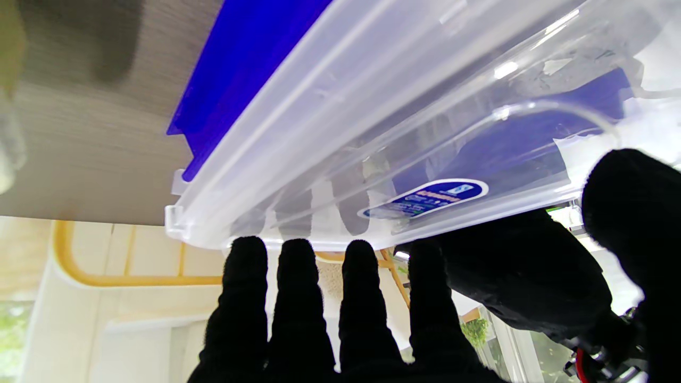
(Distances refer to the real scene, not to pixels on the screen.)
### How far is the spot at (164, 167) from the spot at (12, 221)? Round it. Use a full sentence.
The distance of the spot at (164, 167) from the spot at (12, 221) is about 8 inches.

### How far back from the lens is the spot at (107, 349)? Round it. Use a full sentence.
The spot at (107, 349) sits 11 inches from the camera.

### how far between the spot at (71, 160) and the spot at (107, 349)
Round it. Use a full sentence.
The distance of the spot at (71, 160) from the spot at (107, 349) is about 8 inches.

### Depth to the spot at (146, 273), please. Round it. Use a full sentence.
From the viewpoint of this photo, the spot at (146, 273) is 12 inches away.

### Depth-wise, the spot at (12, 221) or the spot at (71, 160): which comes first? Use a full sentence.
In the depth comparison of the spot at (12, 221) and the spot at (71, 160), the closer one is the spot at (71, 160).

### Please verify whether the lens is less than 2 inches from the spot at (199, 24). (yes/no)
no

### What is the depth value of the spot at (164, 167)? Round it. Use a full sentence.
The spot at (164, 167) lies at roughly 8 inches from the camera.

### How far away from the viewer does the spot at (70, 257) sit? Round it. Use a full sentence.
The spot at (70, 257) lies at roughly 11 inches from the camera.

